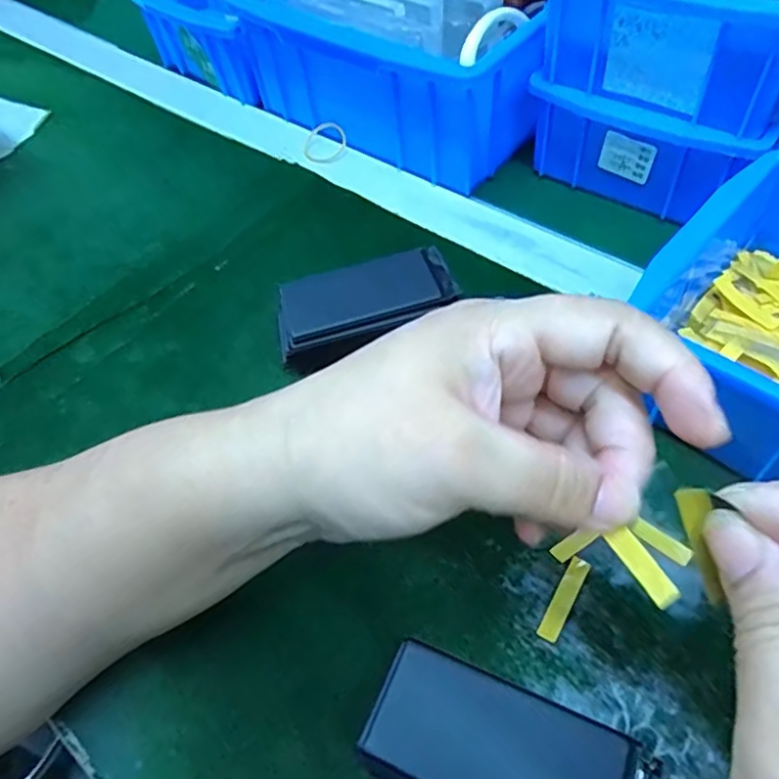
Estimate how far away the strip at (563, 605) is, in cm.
23.8
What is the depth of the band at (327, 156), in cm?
42.5
